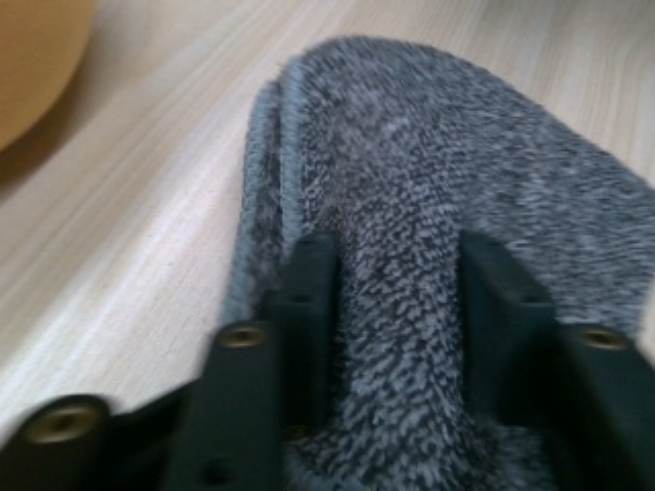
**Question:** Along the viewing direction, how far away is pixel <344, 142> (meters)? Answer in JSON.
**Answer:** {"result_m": 0.100}

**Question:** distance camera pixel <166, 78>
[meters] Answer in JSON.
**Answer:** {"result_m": 0.166}

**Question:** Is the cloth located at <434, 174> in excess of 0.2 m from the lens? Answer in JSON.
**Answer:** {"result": false}

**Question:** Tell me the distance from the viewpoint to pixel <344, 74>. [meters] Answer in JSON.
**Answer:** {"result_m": 0.111}

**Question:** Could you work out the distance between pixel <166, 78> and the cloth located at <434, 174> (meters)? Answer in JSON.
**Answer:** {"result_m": 0.117}

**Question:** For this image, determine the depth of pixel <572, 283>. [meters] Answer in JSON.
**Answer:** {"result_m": 0.094}

